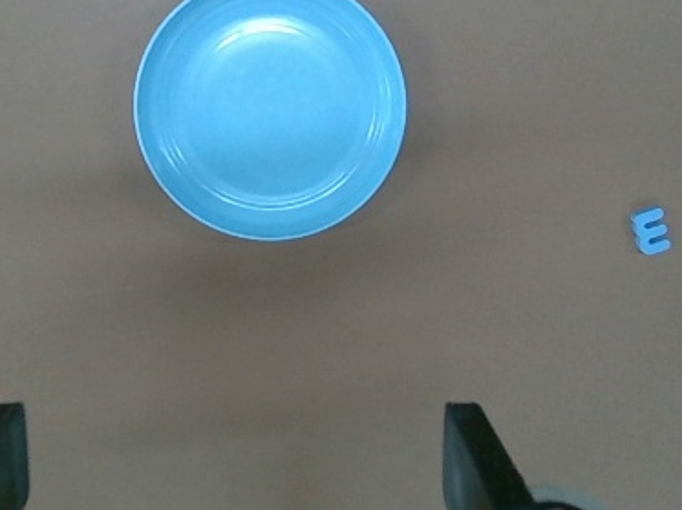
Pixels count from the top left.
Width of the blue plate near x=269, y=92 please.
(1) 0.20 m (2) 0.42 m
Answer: 1
